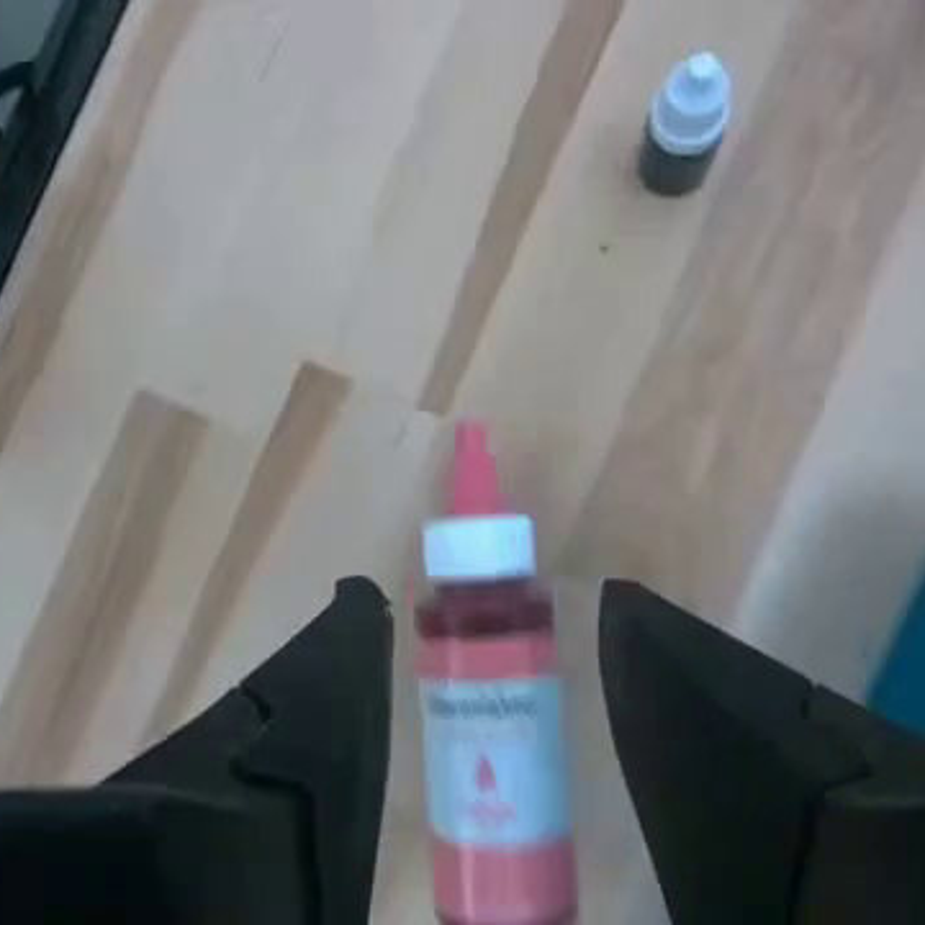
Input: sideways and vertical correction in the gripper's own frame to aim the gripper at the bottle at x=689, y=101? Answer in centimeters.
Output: Go 5 centimeters to the right and 7 centimeters up.
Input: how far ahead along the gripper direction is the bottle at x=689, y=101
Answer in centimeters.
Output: The bottle at x=689, y=101 is 11 centimeters ahead.
